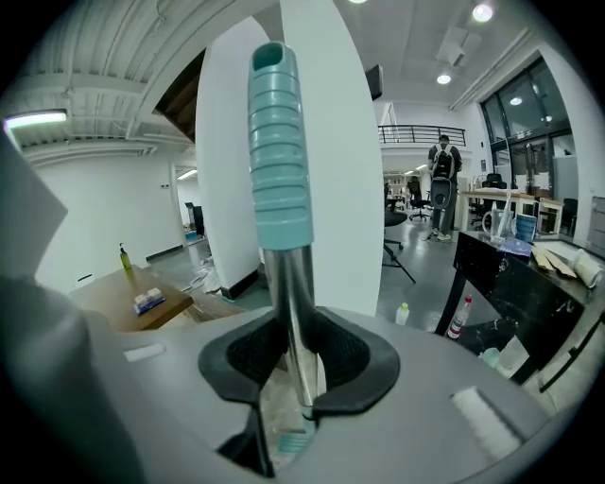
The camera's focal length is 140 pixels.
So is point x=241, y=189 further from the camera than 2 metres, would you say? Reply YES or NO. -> NO
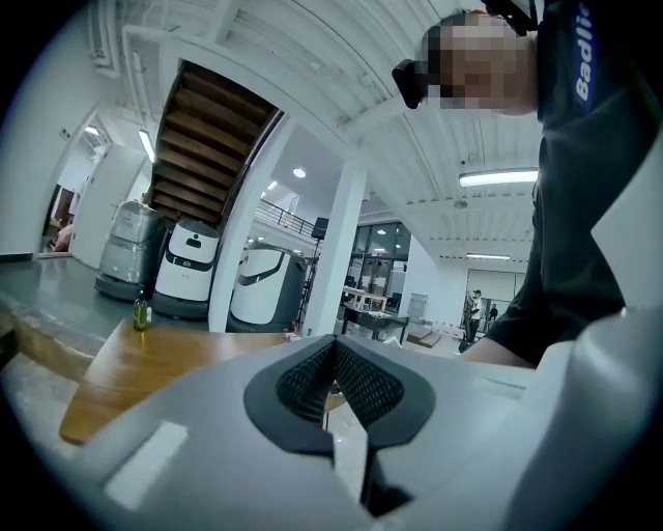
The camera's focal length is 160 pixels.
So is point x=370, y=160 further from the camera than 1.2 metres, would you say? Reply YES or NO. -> YES
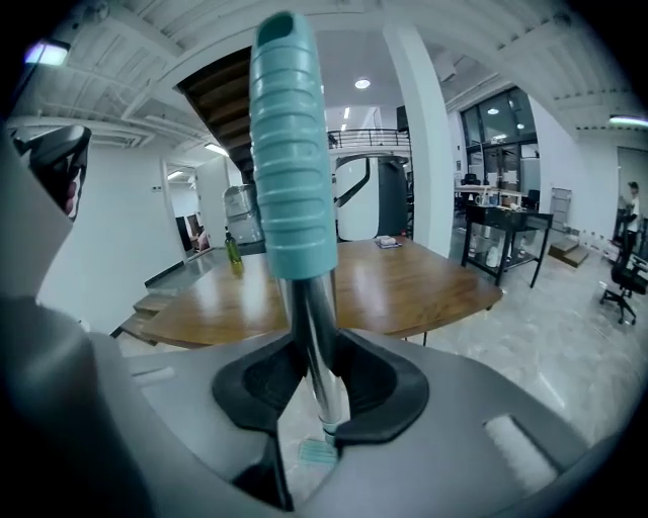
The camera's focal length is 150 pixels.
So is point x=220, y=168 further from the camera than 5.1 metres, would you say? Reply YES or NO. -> NO
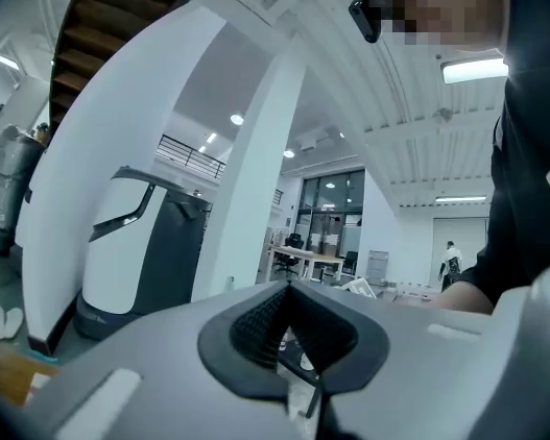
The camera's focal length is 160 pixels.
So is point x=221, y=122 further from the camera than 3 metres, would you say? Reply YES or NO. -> YES
